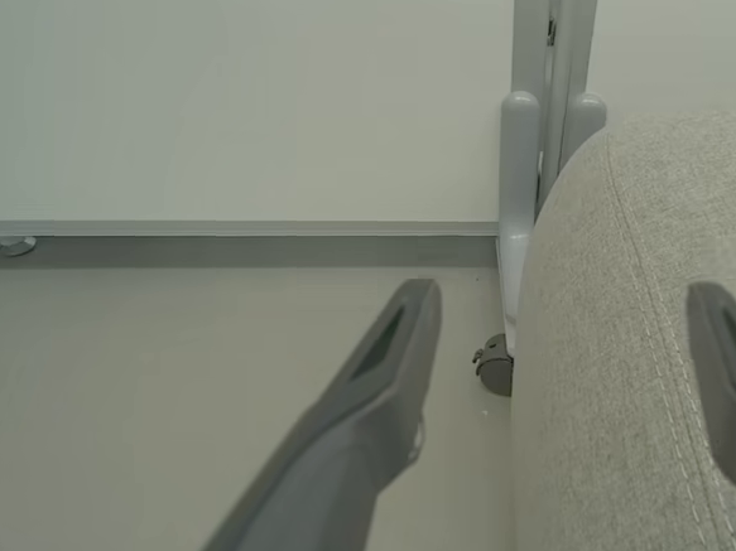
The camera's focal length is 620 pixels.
> Pick the nearer of pixel <77, 77> and pixel <582, 167>.
[1] pixel <582, 167>
[2] pixel <77, 77>
1
> Give the depth of pixel <25, 406> relative to the camera.
[1] 67.2 cm
[2] 32.5 cm
1
> Measure how far pixel <582, 167> and pixel <77, 77> are from each other.
[1] 100.8 cm
[2] 196.9 cm
[3] 384.9 cm
[4] 51.6 cm
4
> I want to know how far pixel <263, 382> is from the camera.
[1] 65.5 cm
[2] 127.4 cm
1
